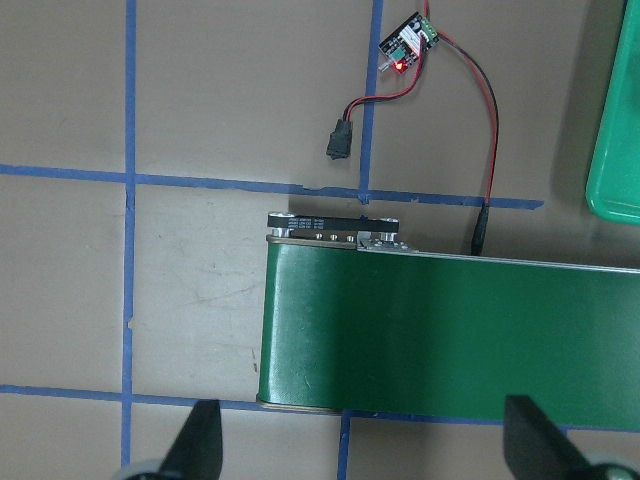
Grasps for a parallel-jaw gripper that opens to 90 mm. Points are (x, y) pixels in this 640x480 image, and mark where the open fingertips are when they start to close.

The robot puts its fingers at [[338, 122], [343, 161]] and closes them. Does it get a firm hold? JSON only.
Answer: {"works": false, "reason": "finger_hits_object"}

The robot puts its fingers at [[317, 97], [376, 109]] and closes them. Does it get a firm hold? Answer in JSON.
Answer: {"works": false, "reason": "misses"}

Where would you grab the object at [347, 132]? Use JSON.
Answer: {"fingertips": [[322, 136], [359, 147]]}

